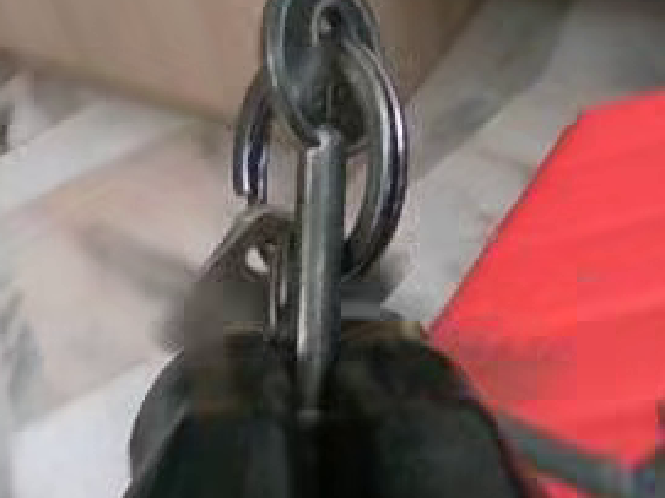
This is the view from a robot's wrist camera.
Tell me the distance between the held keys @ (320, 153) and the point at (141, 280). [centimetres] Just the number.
103.3
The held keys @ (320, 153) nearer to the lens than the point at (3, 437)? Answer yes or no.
yes
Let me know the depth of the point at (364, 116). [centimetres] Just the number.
9.6
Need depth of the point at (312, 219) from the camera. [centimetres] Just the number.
8.8
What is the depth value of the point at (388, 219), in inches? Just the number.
3.9
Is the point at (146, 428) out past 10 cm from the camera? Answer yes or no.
no
